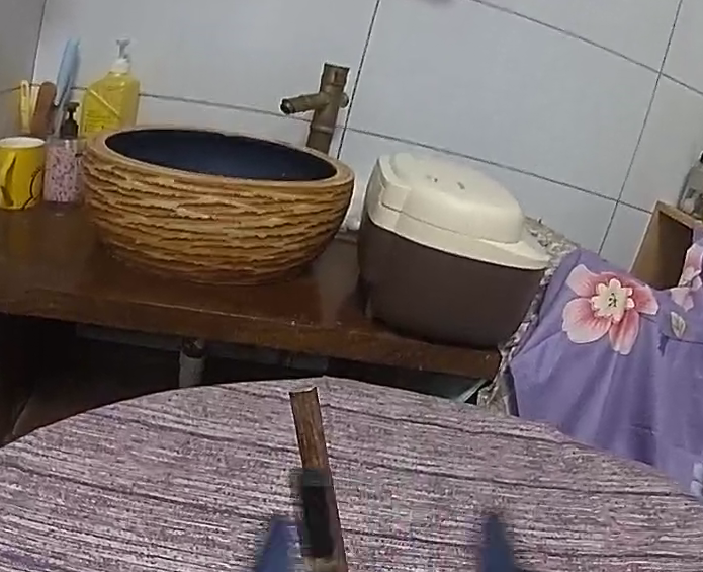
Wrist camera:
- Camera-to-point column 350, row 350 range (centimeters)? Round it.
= 74
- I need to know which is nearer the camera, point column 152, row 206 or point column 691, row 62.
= point column 152, row 206
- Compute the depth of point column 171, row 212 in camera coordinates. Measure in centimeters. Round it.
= 70
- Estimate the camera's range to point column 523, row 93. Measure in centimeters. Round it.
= 113
